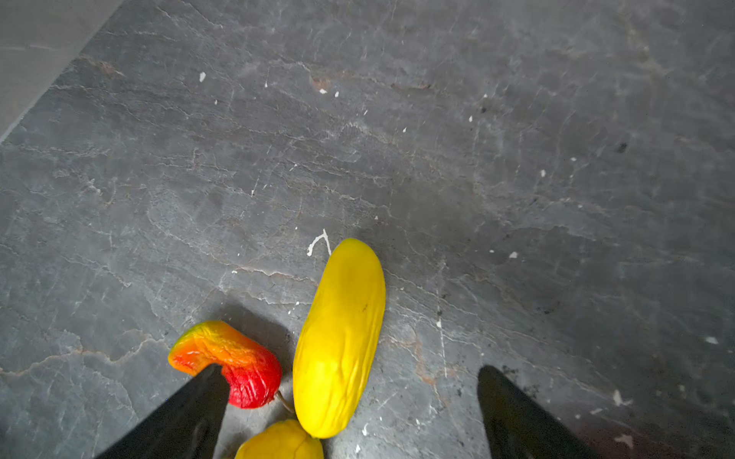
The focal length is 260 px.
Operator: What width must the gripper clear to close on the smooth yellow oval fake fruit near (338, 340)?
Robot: About 53 millimetres
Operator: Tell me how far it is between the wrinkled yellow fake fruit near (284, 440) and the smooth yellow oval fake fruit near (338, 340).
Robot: About 78 millimetres
